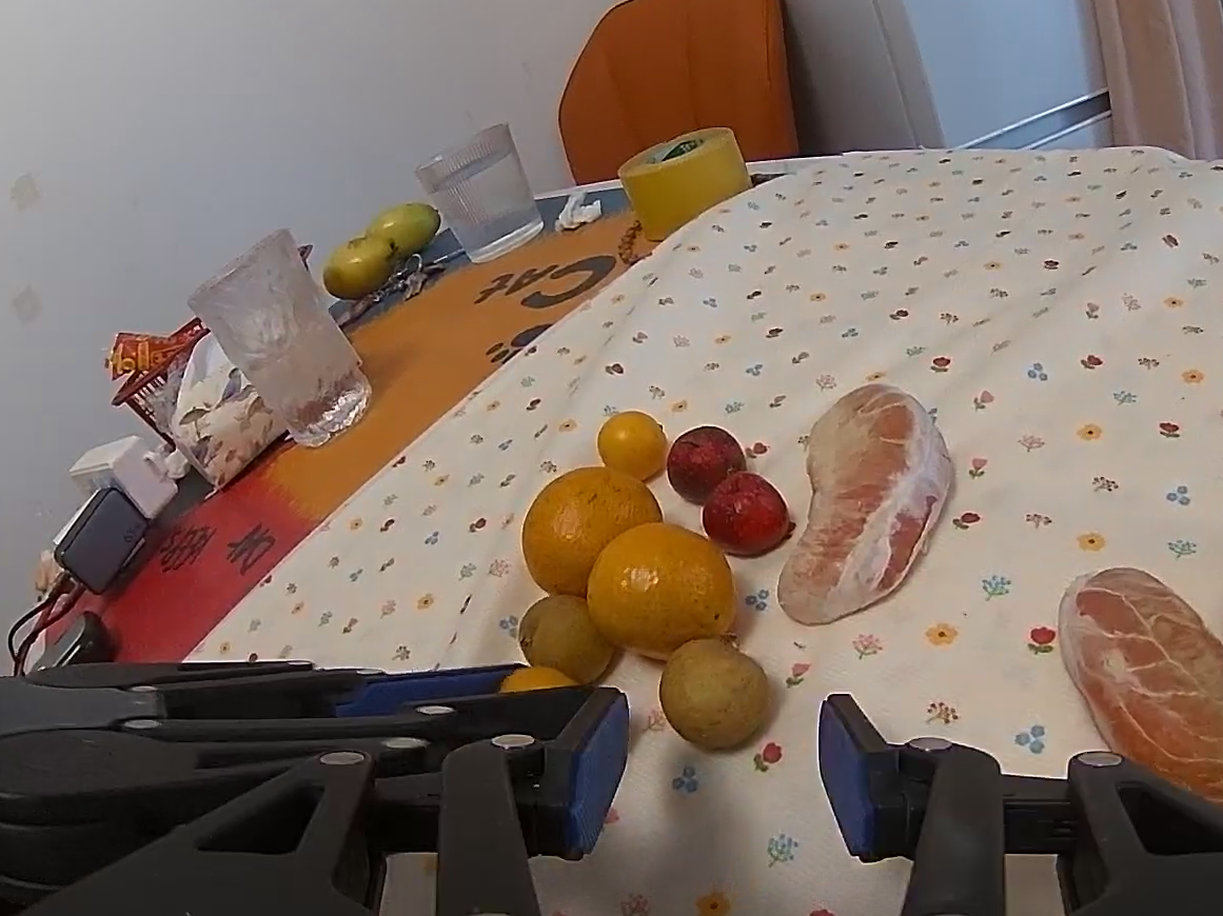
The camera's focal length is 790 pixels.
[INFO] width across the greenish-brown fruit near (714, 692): 2.8 cm
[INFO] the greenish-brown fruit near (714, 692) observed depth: 18.1 cm
